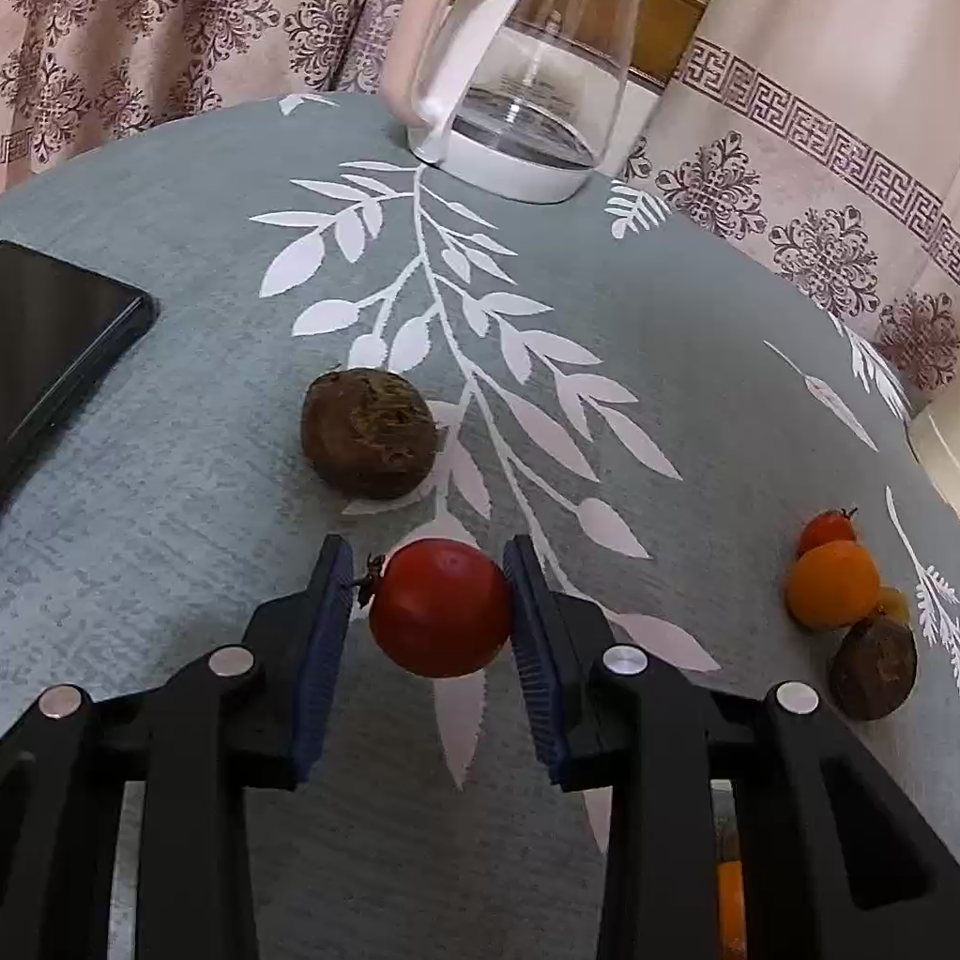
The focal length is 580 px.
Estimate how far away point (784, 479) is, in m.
0.241
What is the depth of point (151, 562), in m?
0.123
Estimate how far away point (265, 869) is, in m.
0.084
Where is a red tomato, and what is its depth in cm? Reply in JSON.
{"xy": [441, 605], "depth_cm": 10.3}
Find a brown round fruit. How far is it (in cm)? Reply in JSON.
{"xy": [369, 432], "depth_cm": 15.5}
